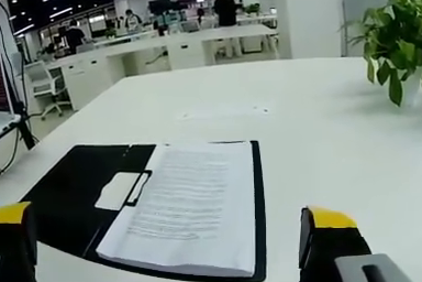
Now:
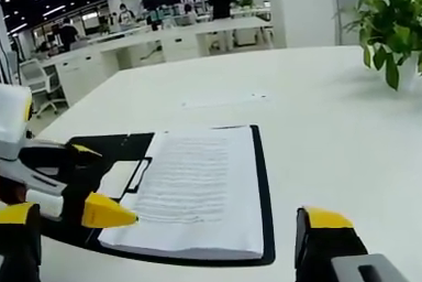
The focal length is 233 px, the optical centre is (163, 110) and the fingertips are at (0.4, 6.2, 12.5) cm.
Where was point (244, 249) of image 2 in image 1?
[236, 267]
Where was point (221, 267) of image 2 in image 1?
out of view
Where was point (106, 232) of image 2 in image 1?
[104, 244]
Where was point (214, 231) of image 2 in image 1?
[209, 249]
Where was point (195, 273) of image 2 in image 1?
out of view
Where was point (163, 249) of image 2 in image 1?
[159, 264]
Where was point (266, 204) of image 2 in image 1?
[261, 222]
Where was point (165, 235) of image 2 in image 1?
[161, 250]
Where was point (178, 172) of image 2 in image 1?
[177, 187]
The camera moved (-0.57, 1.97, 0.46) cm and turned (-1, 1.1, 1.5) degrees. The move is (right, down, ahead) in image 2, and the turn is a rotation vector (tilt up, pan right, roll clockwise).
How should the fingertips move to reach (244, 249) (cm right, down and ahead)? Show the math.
In image 1: (236, 267)
Lens distortion: too large to triangulate
Depth by eye: about 21.9 cm
Right of the camera: about 9.1 cm
Down from the camera: about 15.7 cm
Offset = (right, down, depth) - fingertips = (9.1, 15.7, 21.9) - (0.4, 6.2, 12.5) = (8.7, 9.5, 9.4) cm
Would the fingertips close on that exact spot? no
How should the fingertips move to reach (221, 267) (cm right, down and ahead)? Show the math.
In image 1: out of view, so can't triangulate
Depth by eye: about 21.7 cm
Right of the camera: about 6.6 cm
Down from the camera: about 17.8 cm
Offset = (right, down, depth) - fingertips = (6.6, 17.8, 21.7) - (0.4, 6.2, 12.5) = (6.2, 11.6, 9.2) cm
Would the fingertips close on that exact spot? no
